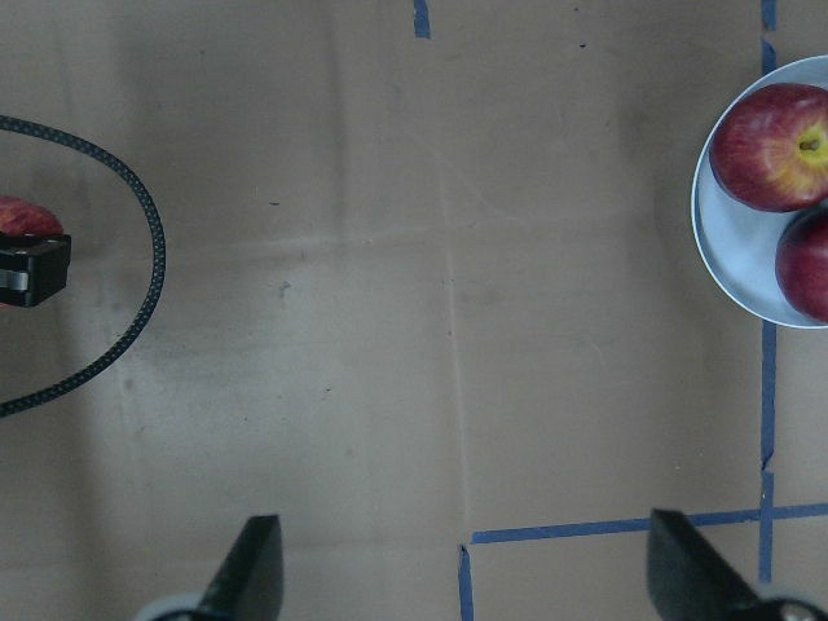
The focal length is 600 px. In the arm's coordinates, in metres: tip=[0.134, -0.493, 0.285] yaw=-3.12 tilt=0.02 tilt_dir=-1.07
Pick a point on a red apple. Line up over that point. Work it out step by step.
Red apple: at (769, 148)
Where the gripper would land: (437, 351)
Error right in the image: about 0.198 m
Error up in the image: about 0.131 m
Image right, in the arm's axes = (cos(yaw), sin(yaw)) = (cos(-3.12), sin(-3.12)) = (-1.000, -0.022)
Image up, in the arm's axes = (-sin(yaw), cos(yaw)) = (0.022, -1.000)
Move = error right * image right + error up * image up = 0.198 * (-1.000, -0.022) + 0.131 * (0.022, -1.000) = (-0.195, -0.135) m
New position = tip + move = (0.134, -0.493) + (-0.195, -0.135) = (-0.061, -0.628) m
Length of the move = sqrt((-0.195)^2 + (-0.135)^2) = 0.237 m
Lined up before the move (within 0.02 m)? 0.237 >= 0.02, so no
